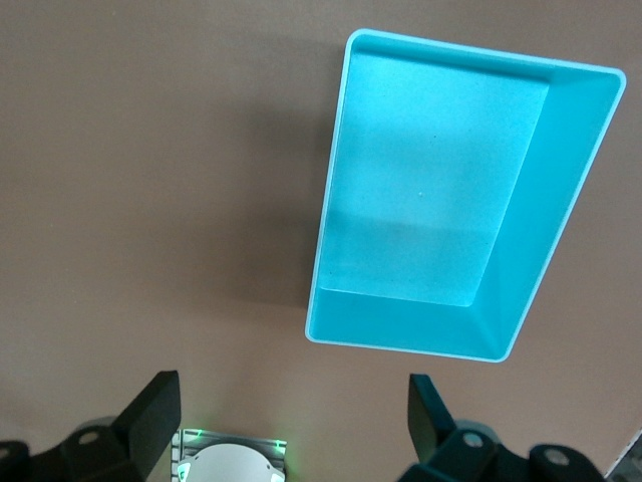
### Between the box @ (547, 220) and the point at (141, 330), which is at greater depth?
The point at (141, 330)

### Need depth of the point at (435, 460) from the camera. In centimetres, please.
9.7cm

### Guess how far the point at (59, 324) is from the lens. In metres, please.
0.561m

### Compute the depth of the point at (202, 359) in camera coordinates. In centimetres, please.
58.6cm

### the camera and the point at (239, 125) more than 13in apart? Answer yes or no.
Yes

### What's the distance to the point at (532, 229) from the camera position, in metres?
0.427m

